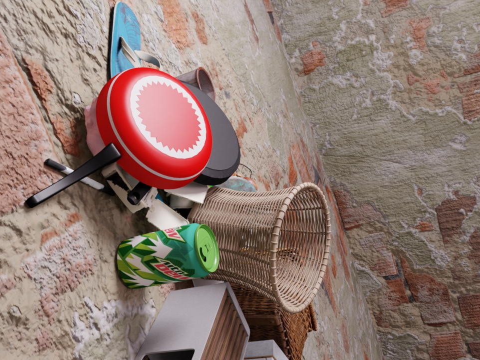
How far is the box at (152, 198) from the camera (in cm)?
79.7
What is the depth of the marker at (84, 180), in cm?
68.9
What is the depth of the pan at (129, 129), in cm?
68.6
